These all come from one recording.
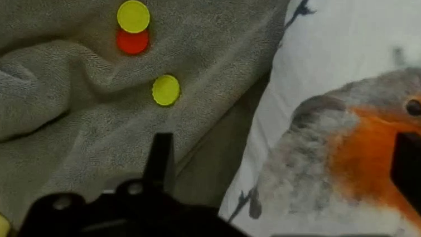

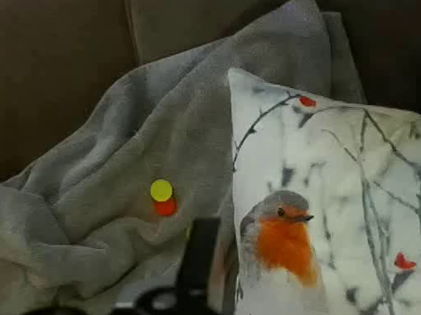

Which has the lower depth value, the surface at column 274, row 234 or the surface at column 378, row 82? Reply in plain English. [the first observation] The surface at column 378, row 82.
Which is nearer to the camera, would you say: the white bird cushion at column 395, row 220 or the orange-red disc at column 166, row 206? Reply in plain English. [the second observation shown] It looks like the white bird cushion is nearer.
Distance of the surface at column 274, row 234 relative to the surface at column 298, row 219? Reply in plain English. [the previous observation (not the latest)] Close to 2.8 cm.
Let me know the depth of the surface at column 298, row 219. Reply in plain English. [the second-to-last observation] Looks like 27.0 cm.
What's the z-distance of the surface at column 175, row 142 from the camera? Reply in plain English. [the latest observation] Estimated at 86.6 cm.
